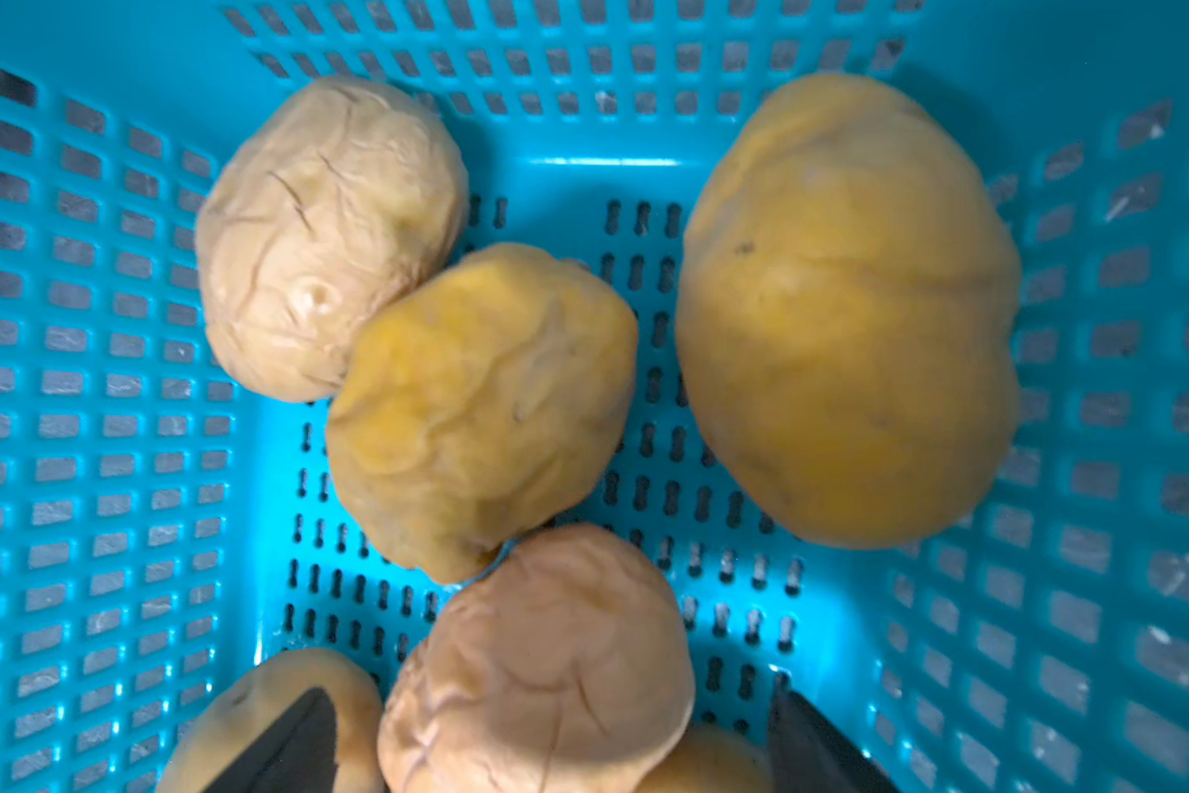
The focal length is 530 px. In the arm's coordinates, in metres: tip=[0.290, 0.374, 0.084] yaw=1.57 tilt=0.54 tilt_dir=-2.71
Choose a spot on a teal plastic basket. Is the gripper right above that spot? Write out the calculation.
Teal plastic basket: pixel (1082, 668)
Where the gripper would land: (577, 683)
Error right in the image ≈ 0.085 m
Error up in the image ≈ 0.011 m
Image right, in the arm's axes = (cos(yaw), sin(yaw)) = (cos(1.57), sin(1.57)) = (0.001, 1.000)
Image up, in the arm's axes = (-sin(yaw), cos(yaw)) = (-1.000, 0.001)
Move = error right × image right + error up × image up = 0.085 × (0.001, 1.000) + 0.011 × (-1.000, 0.001) = (-0.011, 0.085) m
New position = tip + move = (0.290, 0.374) + (-0.011, 0.085) = (0.279, 0.459) m
Distance to move = √((-0.011)² + 0.085²) = 0.086 m
Lined up (within 0.02 m)? 0.086 ≥ 0.02, so no
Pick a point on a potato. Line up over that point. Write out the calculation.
Potato: pixel (849, 284)
Where the gripper would land: (577, 683)
Error right in the image ≈ 0.049 m
Error up in the image ≈ 0.070 m
Image right, in the arm's axes = (cos(yaw), sin(yaw)) = (cos(1.57), sin(1.57)) = (0.001, 1.000)
Image up, in the arm's axes = (-sin(yaw), cos(yaw)) = (-1.000, 0.001)
Move = error right × image right + error up × image up = 0.049 × (0.001, 1.000) + 0.070 × (-1.000, 0.001) = (-0.070, 0.049) m
New position = tip + move = (0.290, 0.374) + (-0.070, 0.049) = (0.220, 0.423) m
Distance to move = √((-0.070)² + 0.049²) = 0.085 m
Lined up before moving (within 0.02 m)? 0.085 ≥ 0.02, so no
